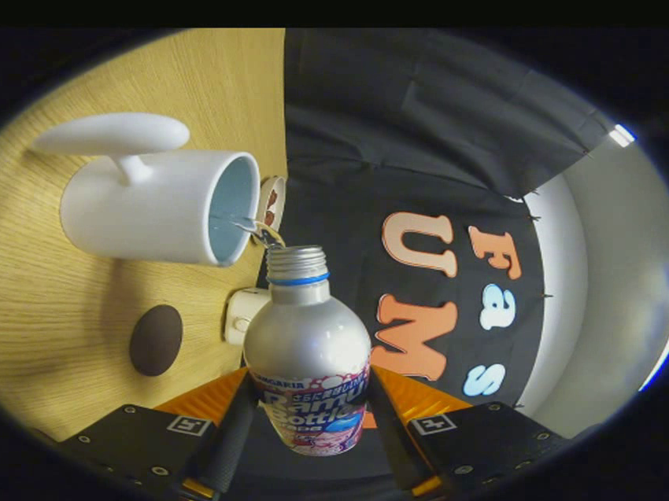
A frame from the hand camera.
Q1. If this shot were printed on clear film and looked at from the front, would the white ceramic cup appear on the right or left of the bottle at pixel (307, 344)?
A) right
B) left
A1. B) left

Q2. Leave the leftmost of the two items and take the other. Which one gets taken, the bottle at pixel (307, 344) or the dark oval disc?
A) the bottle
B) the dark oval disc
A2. A) the bottle

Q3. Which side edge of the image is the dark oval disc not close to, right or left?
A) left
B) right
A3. B) right

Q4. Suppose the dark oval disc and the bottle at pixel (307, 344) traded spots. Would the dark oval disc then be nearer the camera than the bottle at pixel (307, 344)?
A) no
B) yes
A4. B) yes

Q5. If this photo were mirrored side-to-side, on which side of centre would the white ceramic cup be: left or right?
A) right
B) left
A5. A) right

